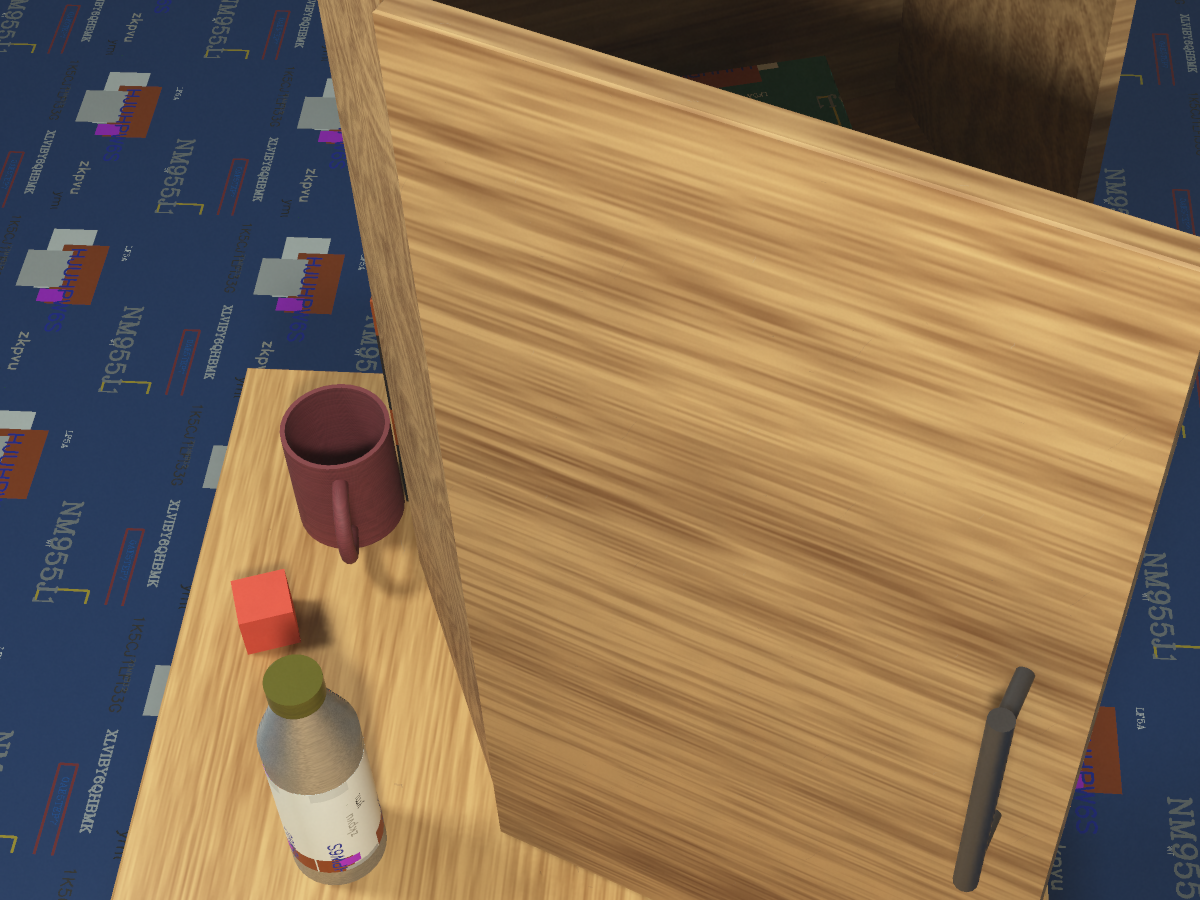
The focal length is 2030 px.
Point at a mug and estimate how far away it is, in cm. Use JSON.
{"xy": [350, 489], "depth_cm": 122.0}
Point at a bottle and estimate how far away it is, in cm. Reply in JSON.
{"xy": [319, 774], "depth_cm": 103.0}
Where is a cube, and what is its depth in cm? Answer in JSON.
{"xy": [265, 611], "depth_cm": 119.9}
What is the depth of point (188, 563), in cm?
213.5
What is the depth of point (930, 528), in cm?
74.8
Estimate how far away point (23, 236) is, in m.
2.451
